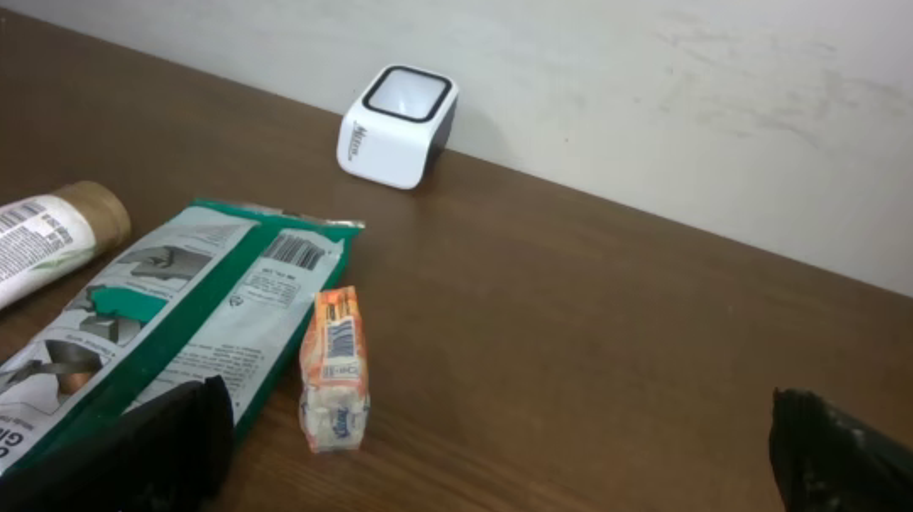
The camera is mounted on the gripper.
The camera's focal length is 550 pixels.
Q: the orange-red packet seen at x=333, y=406 how wide
Give it in centimeters. Leave out the unit.
A: 3.1
Q: real length of the orange-red packet seen at x=333, y=406? Give it in centimeters. Leave out the unit.
A: 8.3
